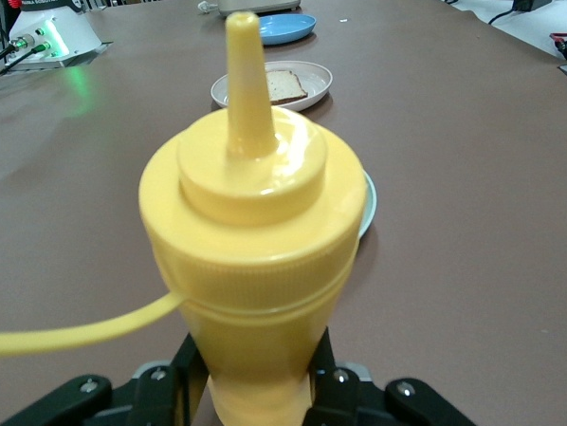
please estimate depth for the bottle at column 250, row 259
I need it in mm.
~77 millimetres

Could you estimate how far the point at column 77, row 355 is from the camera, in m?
~0.281 metres

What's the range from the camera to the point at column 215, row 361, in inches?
~4.7 inches

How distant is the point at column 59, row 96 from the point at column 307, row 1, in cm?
~81.0 centimetres

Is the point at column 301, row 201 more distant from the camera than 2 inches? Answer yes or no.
Yes

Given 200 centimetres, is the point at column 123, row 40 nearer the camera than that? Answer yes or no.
Yes

